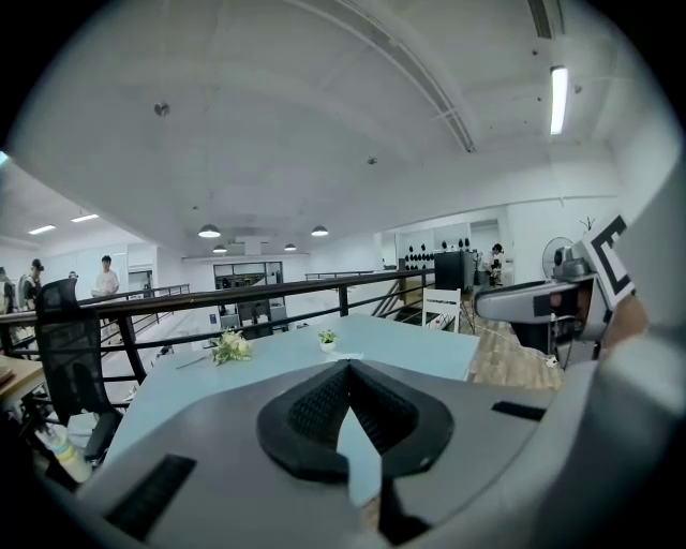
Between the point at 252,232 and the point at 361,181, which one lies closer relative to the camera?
the point at 361,181

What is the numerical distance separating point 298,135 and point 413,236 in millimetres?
4504

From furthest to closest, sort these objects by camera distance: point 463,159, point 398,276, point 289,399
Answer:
1. point 463,159
2. point 398,276
3. point 289,399

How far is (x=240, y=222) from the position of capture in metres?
4.748

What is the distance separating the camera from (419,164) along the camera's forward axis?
10.411 ft

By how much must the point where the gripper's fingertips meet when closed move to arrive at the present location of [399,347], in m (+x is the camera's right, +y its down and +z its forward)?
(0.205, 0.231, 0.498)

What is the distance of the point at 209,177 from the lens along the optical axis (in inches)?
101.14

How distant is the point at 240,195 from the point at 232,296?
13.815ft

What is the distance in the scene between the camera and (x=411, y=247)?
5.359m

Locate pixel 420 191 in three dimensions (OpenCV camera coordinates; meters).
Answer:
(1.718, -2.007, 3.304)

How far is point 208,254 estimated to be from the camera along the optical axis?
5040mm

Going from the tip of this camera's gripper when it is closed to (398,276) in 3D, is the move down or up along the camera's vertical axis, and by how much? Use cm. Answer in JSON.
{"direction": "up", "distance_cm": 7.0}

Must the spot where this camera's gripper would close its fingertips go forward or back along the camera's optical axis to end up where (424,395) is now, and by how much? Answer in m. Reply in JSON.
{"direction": "back", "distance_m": 0.053}

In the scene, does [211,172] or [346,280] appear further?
[211,172]

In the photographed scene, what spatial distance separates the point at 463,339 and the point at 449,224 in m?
4.971

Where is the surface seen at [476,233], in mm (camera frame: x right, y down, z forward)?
(3788, -1304, 3898)

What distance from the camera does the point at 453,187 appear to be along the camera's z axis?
9.069 feet

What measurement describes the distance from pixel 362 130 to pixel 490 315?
3371mm

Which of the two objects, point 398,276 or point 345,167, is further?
point 345,167

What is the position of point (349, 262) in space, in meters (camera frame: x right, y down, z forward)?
(0.114, -0.522, 5.381)

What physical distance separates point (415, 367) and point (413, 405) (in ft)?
1.679

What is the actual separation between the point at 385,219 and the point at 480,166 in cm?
254.7

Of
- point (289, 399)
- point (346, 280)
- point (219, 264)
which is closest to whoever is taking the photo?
point (289, 399)

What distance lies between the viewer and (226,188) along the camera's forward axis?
122.41 inches

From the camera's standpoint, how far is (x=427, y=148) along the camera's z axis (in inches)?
102.48

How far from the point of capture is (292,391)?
0.065 meters

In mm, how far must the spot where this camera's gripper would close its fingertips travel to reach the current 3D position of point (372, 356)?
516
